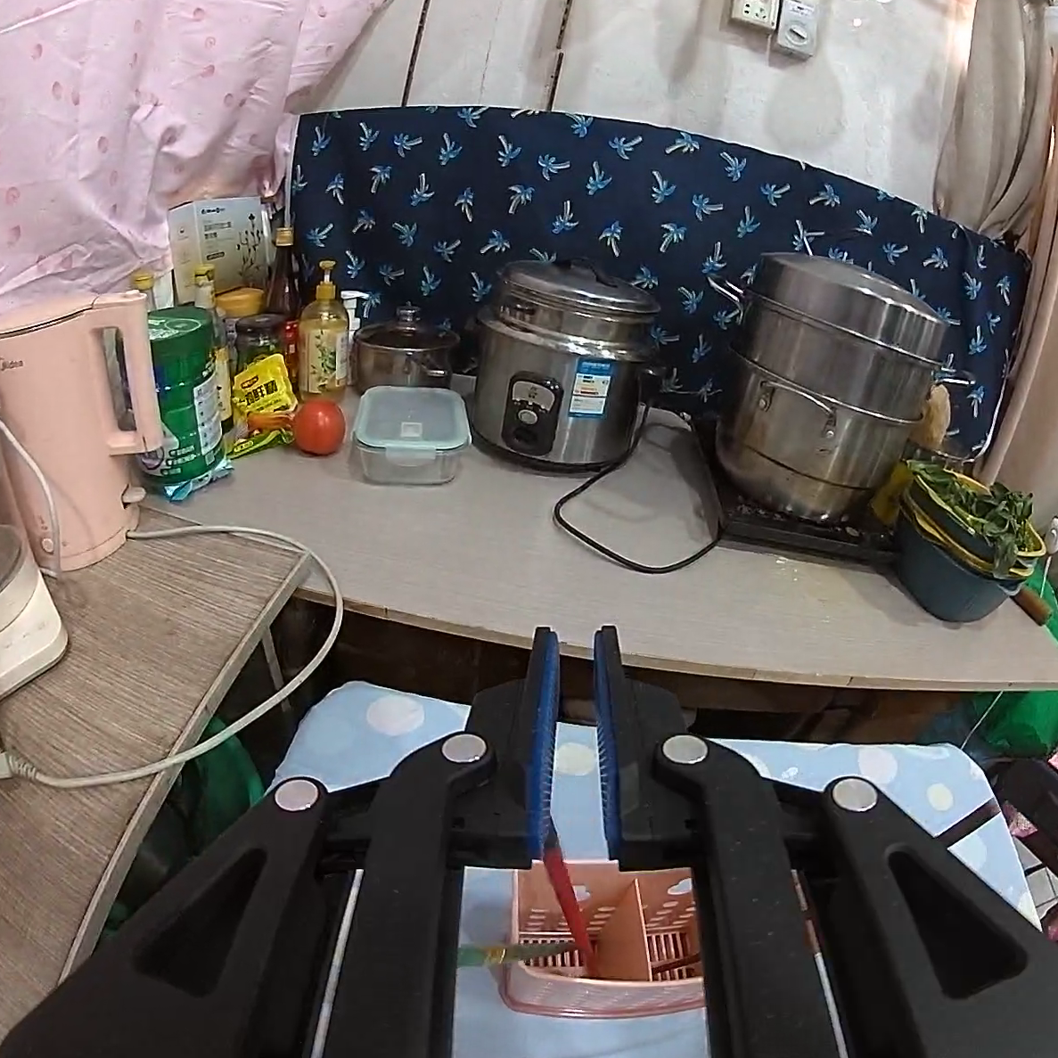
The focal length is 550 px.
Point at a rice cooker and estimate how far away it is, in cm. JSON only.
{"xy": [567, 385], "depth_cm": 68.0}
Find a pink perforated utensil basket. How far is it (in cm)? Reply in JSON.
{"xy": [645, 954], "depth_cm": 19.2}
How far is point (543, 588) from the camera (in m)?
0.55
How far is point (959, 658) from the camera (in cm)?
54.9
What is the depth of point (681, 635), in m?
0.52
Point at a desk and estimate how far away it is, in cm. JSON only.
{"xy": [485, 561], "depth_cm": 56.6}
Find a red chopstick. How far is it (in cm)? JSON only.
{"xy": [570, 909], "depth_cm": 20.5}
